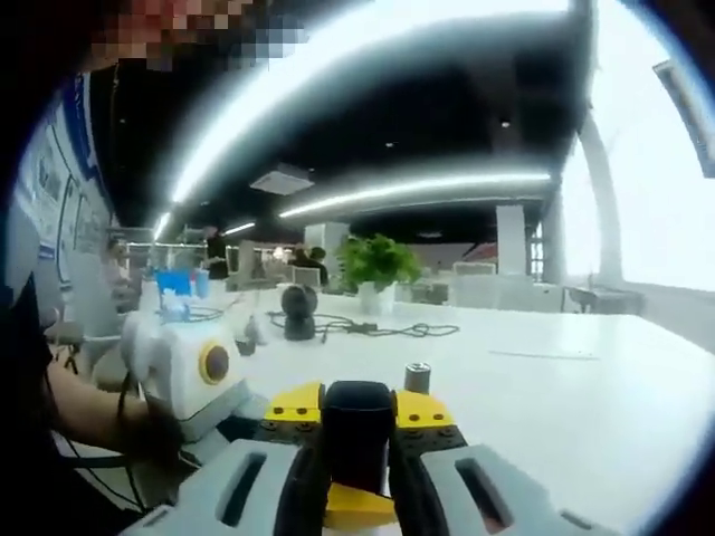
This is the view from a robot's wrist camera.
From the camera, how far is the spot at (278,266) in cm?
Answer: About 489 centimeters.
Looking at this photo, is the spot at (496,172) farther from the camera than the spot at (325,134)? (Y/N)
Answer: Y
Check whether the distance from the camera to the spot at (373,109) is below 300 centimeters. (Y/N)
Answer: Y
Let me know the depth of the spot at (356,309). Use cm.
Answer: Close to 99 centimeters.
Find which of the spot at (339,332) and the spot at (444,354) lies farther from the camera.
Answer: Probably the spot at (339,332).
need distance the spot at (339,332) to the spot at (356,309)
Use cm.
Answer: Somewhere around 34 centimeters.
